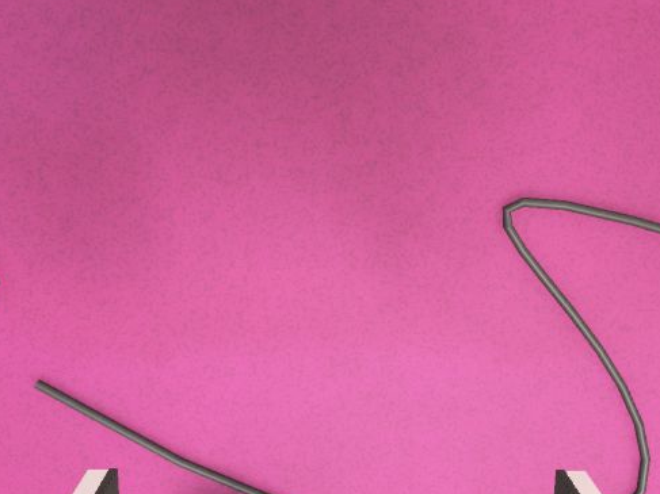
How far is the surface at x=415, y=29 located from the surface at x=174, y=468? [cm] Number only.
19.0
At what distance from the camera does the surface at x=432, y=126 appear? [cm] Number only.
24.4
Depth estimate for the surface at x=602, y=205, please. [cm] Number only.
25.1
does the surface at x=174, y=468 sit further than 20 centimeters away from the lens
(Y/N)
Y.
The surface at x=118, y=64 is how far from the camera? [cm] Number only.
23.8
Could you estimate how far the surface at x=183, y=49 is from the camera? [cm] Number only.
23.7
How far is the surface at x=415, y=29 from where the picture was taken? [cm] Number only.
23.7
